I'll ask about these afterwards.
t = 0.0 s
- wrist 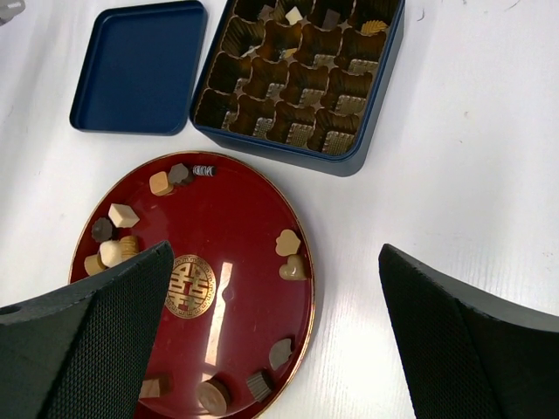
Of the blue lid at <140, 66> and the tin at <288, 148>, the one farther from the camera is the blue lid.
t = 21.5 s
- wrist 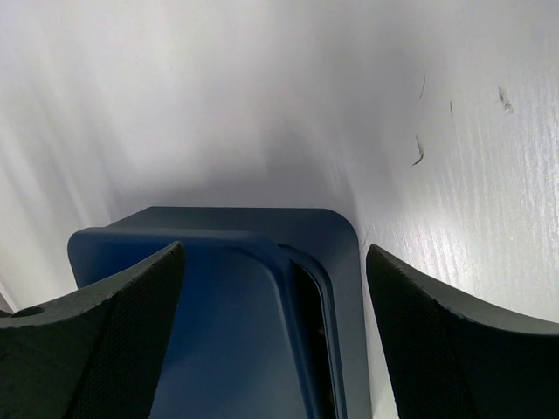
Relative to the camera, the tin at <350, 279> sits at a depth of 7.5 inches.
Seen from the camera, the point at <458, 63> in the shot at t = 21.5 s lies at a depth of 6.0 inches.
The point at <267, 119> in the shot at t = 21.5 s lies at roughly 7.9 inches from the camera.
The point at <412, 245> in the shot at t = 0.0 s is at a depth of 12.8 inches.
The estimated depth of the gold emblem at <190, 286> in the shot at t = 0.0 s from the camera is 15.1 inches.
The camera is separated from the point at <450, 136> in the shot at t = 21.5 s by 6.4 inches.
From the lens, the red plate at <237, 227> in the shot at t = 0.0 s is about 14.9 inches away.
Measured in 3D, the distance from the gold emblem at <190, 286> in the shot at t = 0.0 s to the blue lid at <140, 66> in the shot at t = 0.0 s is 12.3 inches.
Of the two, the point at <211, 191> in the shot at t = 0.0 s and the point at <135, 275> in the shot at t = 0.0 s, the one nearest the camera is the point at <135, 275> in the shot at t = 0.0 s.
